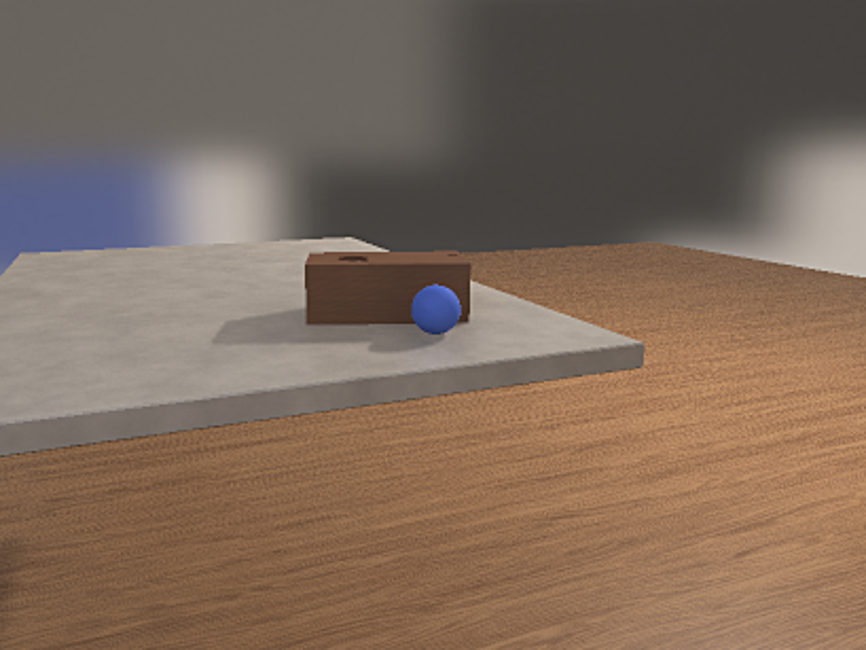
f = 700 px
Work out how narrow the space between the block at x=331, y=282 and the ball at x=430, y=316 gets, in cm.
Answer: approximately 2.0cm
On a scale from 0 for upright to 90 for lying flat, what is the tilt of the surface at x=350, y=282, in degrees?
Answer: approximately 0 deg
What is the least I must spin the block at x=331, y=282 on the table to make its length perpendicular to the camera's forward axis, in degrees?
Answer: approximately 7 deg
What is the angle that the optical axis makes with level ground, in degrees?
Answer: approximately 14 deg
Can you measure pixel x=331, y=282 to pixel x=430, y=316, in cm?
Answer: approximately 13.7cm
